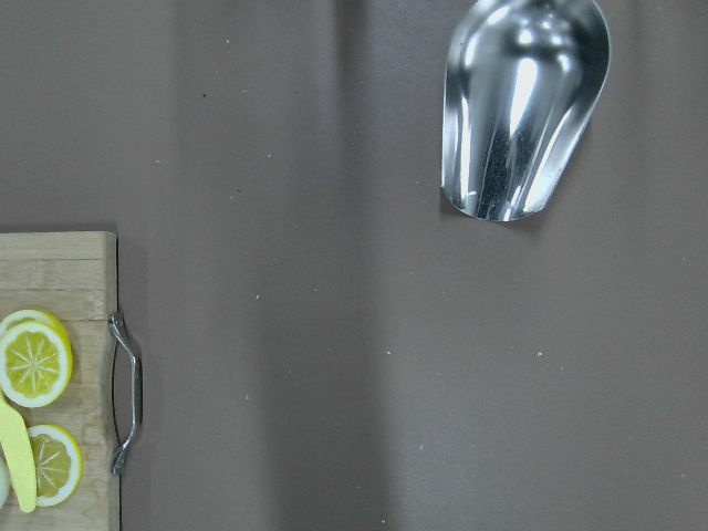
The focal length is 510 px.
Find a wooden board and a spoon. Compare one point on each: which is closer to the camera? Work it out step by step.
Wooden board: pixel (60, 273), depth ≈ 37.3 cm
Spoon: pixel (527, 60), depth ≈ 32.6 cm
Depths: 32.6 < 37.3
Closer: spoon
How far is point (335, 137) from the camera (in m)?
0.368
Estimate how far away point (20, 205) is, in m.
0.396
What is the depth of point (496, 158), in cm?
33.7
